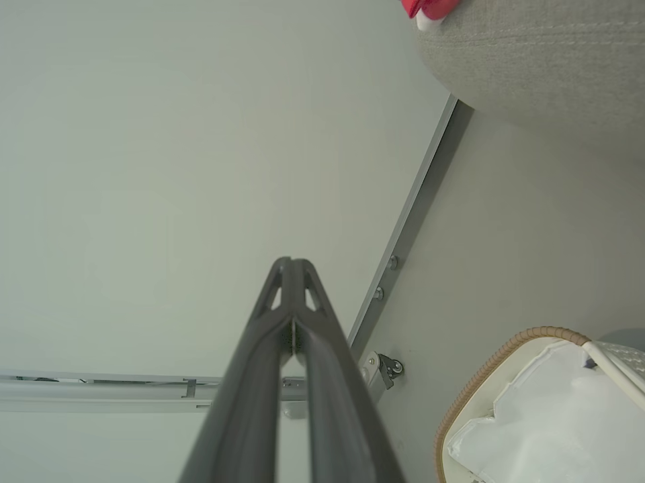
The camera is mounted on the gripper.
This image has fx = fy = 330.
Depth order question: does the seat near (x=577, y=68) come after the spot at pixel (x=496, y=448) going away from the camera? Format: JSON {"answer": false}
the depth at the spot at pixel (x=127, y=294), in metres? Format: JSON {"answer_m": 0.696}
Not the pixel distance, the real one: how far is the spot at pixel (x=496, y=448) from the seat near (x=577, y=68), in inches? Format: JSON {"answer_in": 18.4}
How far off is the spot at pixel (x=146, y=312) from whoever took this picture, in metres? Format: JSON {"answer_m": 0.731}
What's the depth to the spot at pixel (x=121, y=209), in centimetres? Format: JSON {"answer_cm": 60.4}
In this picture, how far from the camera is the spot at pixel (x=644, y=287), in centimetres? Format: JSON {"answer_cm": 41.8}
